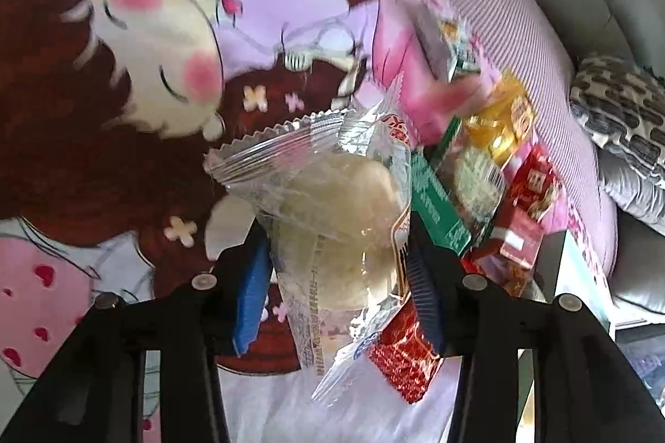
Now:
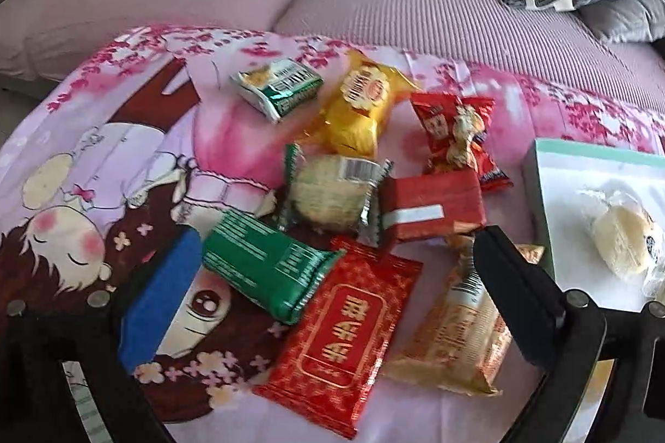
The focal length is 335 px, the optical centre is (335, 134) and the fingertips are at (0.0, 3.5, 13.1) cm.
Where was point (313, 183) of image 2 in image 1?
[471, 169]
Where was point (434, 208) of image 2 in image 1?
[520, 241]
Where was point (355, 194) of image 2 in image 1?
[490, 198]
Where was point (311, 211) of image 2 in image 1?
[463, 194]
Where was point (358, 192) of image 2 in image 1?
[492, 198]
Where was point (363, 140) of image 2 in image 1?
[501, 154]
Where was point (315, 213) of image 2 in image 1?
[465, 196]
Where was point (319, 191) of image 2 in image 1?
[473, 180]
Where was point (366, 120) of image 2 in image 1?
[512, 142]
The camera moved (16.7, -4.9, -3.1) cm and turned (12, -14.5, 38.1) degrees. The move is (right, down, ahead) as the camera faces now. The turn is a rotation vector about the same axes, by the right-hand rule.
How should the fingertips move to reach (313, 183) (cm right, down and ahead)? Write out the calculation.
Same point in image 1: (471, 169)
Lens distortion: small
Corrected for the turn = (471, 169) rotated by (-12, 14.5, -38.1) degrees = (596, 108)
Parallax in x = 596 − 313 = 283 px
Pixels from centre = 596 − 335 = 261 px
Depth = (focal length × move right − pixels from centre × move ahead) / parallax = (335 × 16.7 − 261 × (-3.1)) / 283 = (5594.5 − (-809.1)) / 283 = 6403.6 / 283 = 22.6 cm
Right of the camera = (x − centre x) × depth / focal length = (313 − 335) × 22.6 / 335 = -1.5 cm
Down from the camera = (y − centre y) × depth / focal length = (183 − 134) × 22.6 / 335 = 3.3 cm
Offset = (right, down, depth) − fingertips = (-1.5, 3.3, 22.6) − (0.0, 3.5, 13.1) = (-1.5, -0.2, 9.5) cm
If I closed now, would that point be between the fingertips? no
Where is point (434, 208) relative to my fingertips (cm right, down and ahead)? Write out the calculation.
Same point in image 1: (520, 241)
Lens distortion: too large to triangulate
Depth ≈ 19.9 cm
Right of the camera ≈ 6.2 cm
Down from the camera ≈ 4.6 cm
Offset = (right, down, depth) − fingertips = (6.2, 4.6, 19.9) − (0.0, 3.5, 13.1) = (6.2, 1.1, 6.8) cm
If I closed now, would that point be between the fingertips? no
